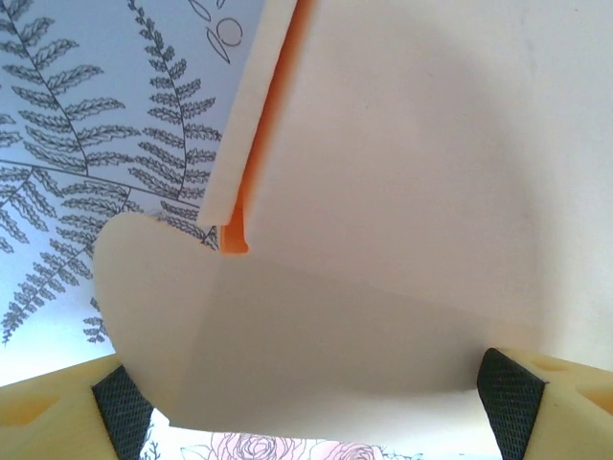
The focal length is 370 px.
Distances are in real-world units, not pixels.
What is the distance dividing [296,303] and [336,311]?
0.011 metres

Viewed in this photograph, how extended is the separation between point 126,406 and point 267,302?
0.126ft

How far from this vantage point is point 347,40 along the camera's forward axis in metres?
0.094

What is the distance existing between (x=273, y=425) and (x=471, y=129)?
94mm

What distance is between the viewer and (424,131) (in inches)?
3.89

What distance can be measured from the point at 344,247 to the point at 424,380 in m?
0.043

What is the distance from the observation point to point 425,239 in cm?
10.0

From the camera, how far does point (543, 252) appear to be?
118 mm

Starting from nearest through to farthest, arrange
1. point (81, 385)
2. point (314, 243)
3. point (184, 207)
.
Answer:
point (81, 385)
point (314, 243)
point (184, 207)

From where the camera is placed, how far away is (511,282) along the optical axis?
112 mm

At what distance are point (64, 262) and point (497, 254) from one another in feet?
0.414

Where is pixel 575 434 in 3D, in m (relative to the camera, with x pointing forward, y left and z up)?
(0.064, -0.046, -0.036)

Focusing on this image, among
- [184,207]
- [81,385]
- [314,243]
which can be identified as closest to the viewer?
[81,385]

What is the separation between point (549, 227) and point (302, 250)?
0.084 meters

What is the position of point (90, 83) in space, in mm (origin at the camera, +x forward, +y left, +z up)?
(99, 59, 39)

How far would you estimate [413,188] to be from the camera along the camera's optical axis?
99mm

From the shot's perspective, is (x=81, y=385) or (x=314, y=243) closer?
(x=81, y=385)

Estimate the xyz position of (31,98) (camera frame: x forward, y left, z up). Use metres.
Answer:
(0.096, 0.072, 0.034)

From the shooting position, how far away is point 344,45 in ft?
0.309

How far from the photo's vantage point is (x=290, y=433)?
94 mm

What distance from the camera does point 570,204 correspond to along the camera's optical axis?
0.121 meters

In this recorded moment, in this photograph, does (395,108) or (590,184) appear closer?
(395,108)
